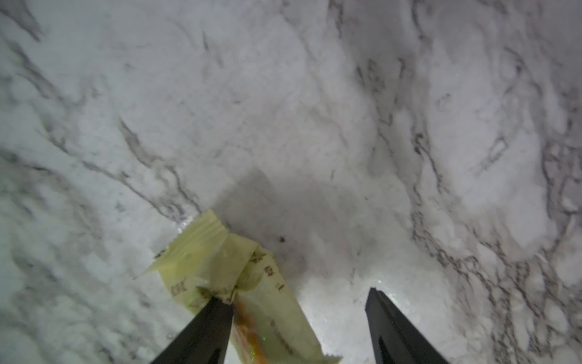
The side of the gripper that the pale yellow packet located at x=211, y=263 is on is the left.
